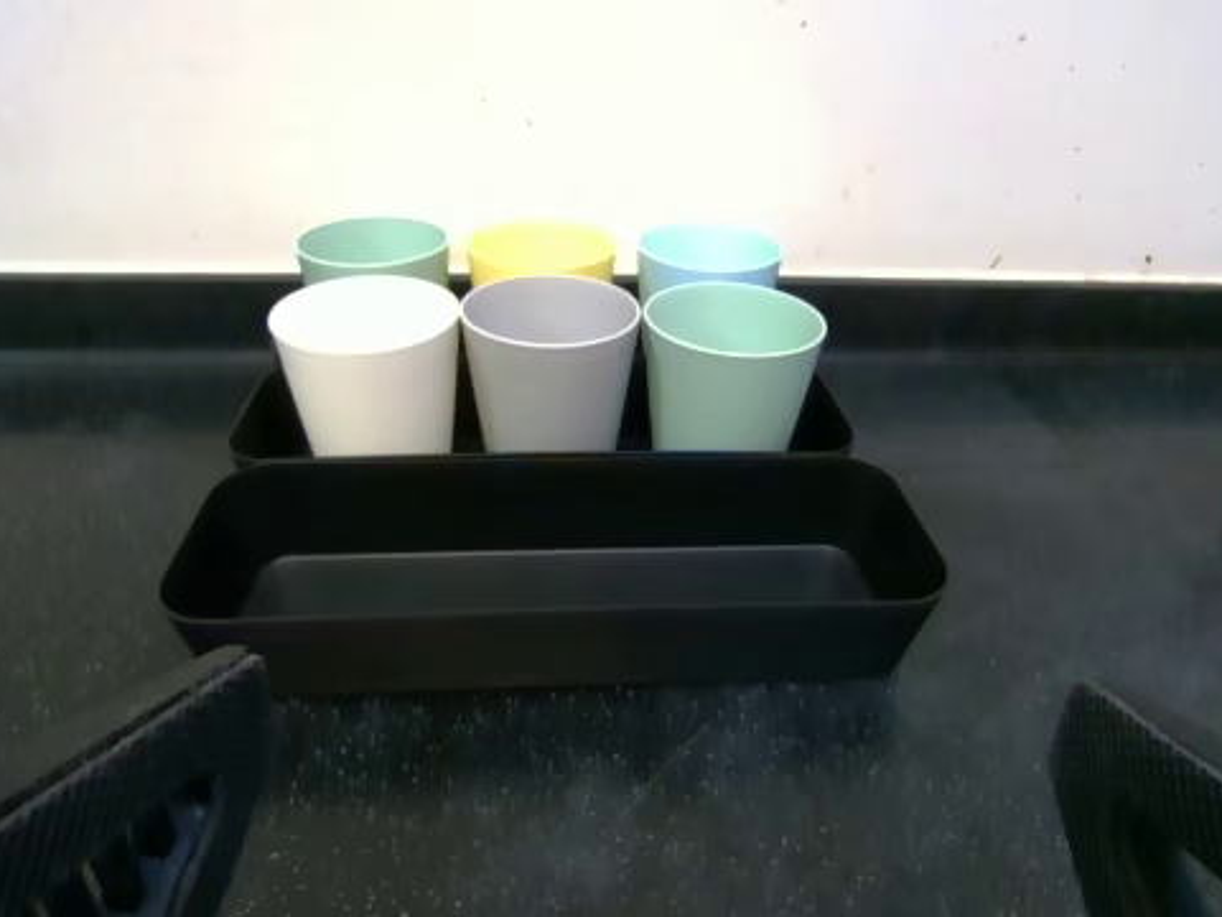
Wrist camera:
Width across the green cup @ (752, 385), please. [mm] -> The physical width of the green cup @ (752, 385) comes out to 66 millimetres.
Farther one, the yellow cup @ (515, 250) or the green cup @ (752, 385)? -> Of the yellow cup @ (515, 250) and the green cup @ (752, 385), the camera is farther from the yellow cup.
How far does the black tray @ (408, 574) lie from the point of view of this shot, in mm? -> The z-distance from the camera to the black tray @ (408, 574) is 331 millimetres.
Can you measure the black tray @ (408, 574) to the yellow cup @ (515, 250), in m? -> Going straight from the black tray @ (408, 574) to the yellow cup @ (515, 250) covers 0.177 metres.
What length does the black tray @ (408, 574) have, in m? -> In real life, the black tray @ (408, 574) is about 0.262 metres long.
